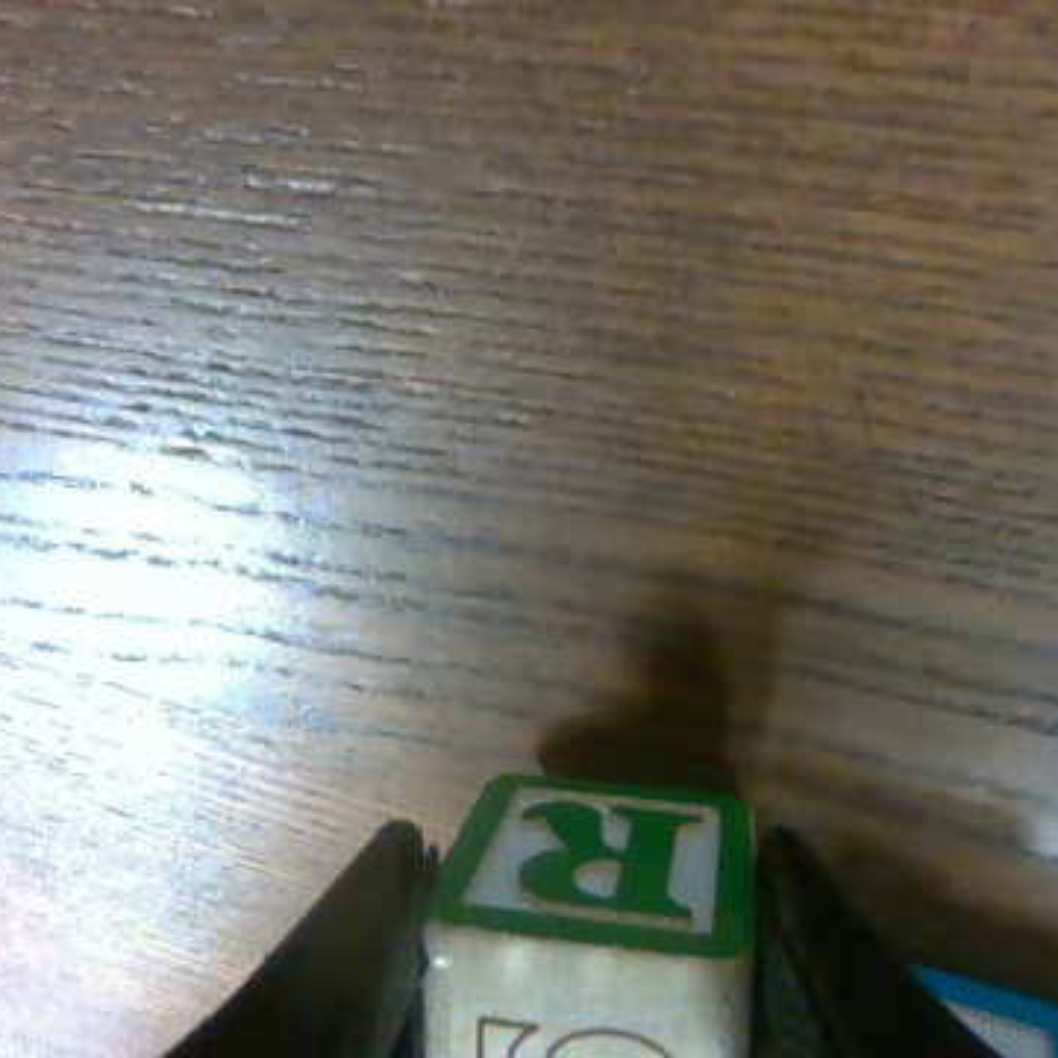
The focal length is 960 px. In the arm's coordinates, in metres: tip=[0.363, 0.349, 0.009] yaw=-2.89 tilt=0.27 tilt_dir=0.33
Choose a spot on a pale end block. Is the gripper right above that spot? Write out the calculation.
Pale end block: pixel (589, 930)
Where the gripper would land: (583, 875)
Offset right in the picture ~ 0.005 m
Offset up in the picture ~ 0.009 m (as if seen from straight overhead; perspective puts the point's pixel below the landing spot)
Picture right, in the arm's axes = (cos(yaw), sin(yaw)) = (cos(-2.89), sin(-2.89)) = (-0.969, -0.249)
Picture up, in the arm's axes = (-sin(yaw), cos(yaw)) = (0.249, -0.969)
Move = offset right * picture right + offset up * picture up = 0.005 * (-0.969, -0.249) + 0.009 * (0.249, -0.969) = (-0.003, -0.010) m
Goal = tip + move = (0.363, 0.349) + (-0.003, -0.010) = (0.360, 0.339) m
Length of the move = sqrt((-0.003)**2 + (-0.010)**2) = 0.010 m
Lined up (within 0.02 m)? 0.010 < 0.02, so yes
